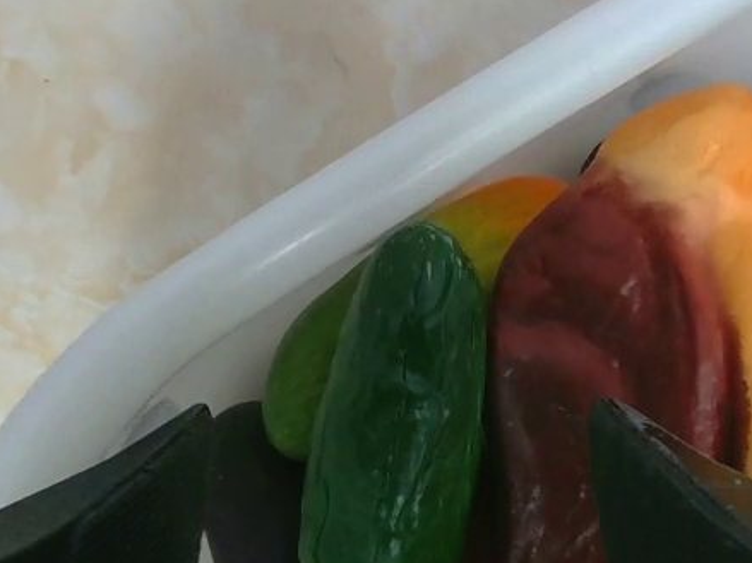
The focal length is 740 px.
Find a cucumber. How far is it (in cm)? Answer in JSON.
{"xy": [396, 428], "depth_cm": 16.8}
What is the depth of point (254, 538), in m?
0.214
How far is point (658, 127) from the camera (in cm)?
16.9
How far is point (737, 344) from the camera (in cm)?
16.6
